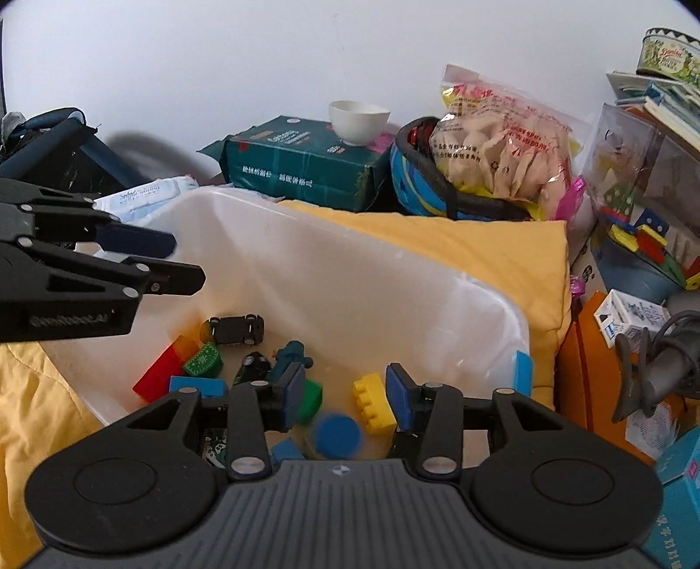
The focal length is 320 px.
**Question:** How far away does the white cup sit from the point where this was shot? (Unit: metres) No need to be exact.
**Answer:** about 0.43 m

**Question:** quick q: the white bin seen at (359, 280) under 0.1 m from the cam? (yes/no)
**Answer:** no

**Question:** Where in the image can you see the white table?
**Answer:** I can't see the white table here.

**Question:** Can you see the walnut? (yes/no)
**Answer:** no

**Question:** Camera distance of the black toy car? (Unit: metres) No need to be exact.
**Answer:** about 0.28 m

